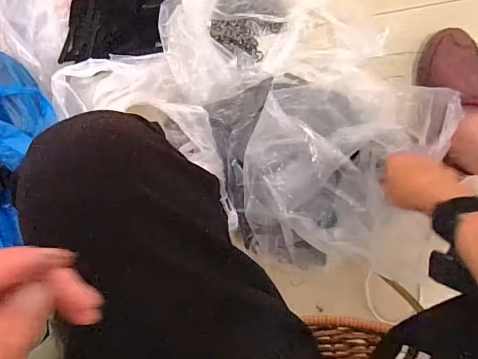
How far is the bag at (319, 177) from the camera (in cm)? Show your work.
Opposite edges: (207, 112), (461, 112)
Physical size ≈ 36.7 cm
Size in the image = 461 − 207 = 254 px
Focal length ≈ 400 px
Depth = focal length × physical size ÷ size in the image = 400 × 36.7 ÷ 254 = 57.8 cm
